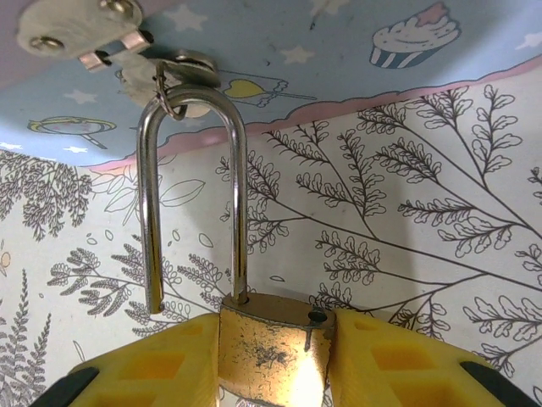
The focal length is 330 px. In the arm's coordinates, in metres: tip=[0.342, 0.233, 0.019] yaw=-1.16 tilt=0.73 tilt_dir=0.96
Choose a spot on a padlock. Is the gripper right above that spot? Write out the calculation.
Padlock: pixel (273, 352)
Going straight down, the gripper lands at: (277, 329)
Error right in the image ~ 0.003 m
Error up in the image ~ -0.003 m
Image right, in the arm's axes = (cos(yaw), sin(yaw)) = (cos(-1.16), sin(-1.16)) = (0.399, -0.917)
Image up, in the arm's axes = (-sin(yaw), cos(yaw)) = (0.917, 0.399)
Move = error right * image right + error up * image up = 0.003 * (0.399, -0.917) + (-0.003) * (0.917, 0.399) = (-0.002, -0.004) m
Goal = tip + move = (0.342, 0.233) + (-0.002, -0.004) = (0.340, 0.229) m
Distance to move = sqrt((-0.002)**2 + (-0.004)**2) = 0.004 m
Lined up (within 0.02 m)? 0.004 < 0.02, so yes
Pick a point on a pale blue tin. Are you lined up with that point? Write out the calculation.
Pale blue tin: pixel (339, 51)
Going straight down, the gripper lands at: (277, 329)
Error right in the image ~ 0.026 m
Error up in the image ~ 0.064 m
Image right, in the arm's axes = (cos(yaw), sin(yaw)) = (cos(-1.16), sin(-1.16)) = (0.399, -0.917)
Image up, in the arm's axes = (-sin(yaw), cos(yaw)) = (0.917, 0.399)
Move = error right * image right + error up * image up = 0.026 * (0.399, -0.917) + 0.064 * (0.917, 0.399) = (0.069, 0.002) m
Goal = tip + move = (0.342, 0.233) + (0.069, 0.002) = (0.411, 0.235) m
Distance to move = sqrt(0.069**2 + 0.002**2) = 0.069 m
Lined up (within 0.02 m)? 0.069 >= 0.02, so no
